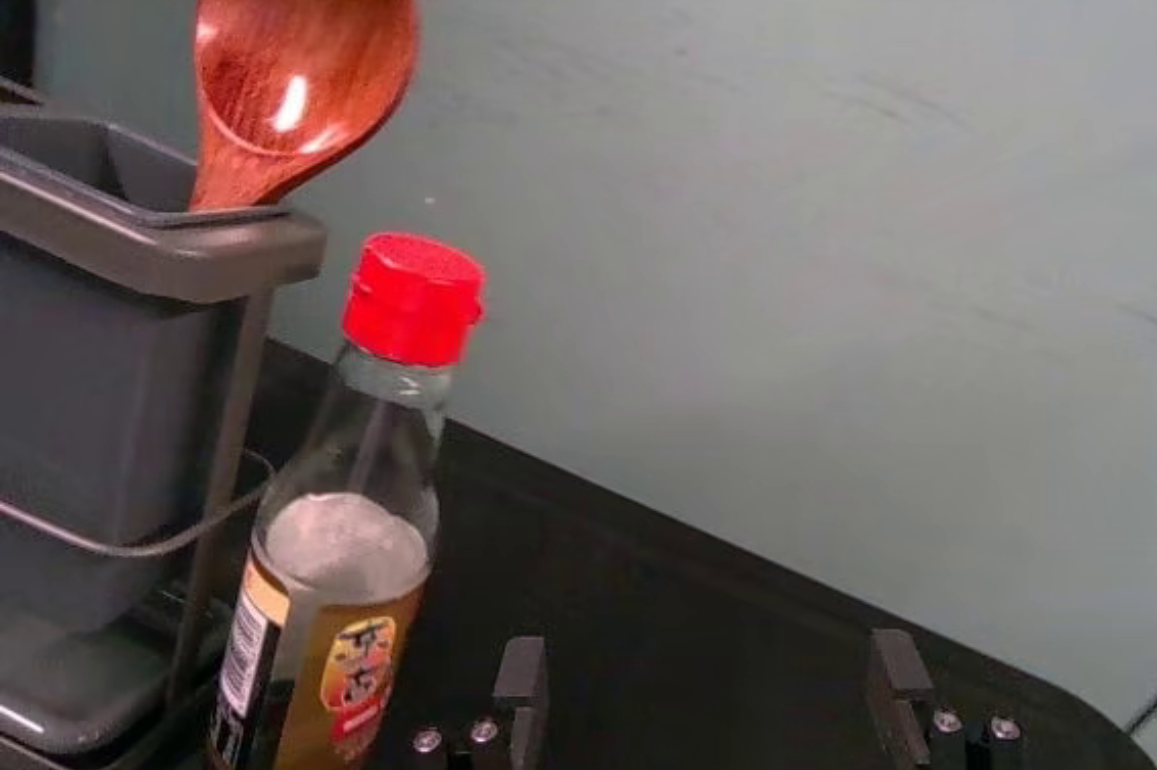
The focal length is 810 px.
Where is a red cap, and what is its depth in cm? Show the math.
Pixel: (415, 289)
Endpoints: (353, 285), (478, 316)
Apparent size = sqrt((478 - 353)**2 + (316 - 285)**2) = 129 px
True size ~ 2.8 cm
Distance = focal length * true size / apparent size = 810 * 2.8 / 129 = 17.6 cm
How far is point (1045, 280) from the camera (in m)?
0.663
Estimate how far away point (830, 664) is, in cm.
39.3
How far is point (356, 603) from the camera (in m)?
0.198
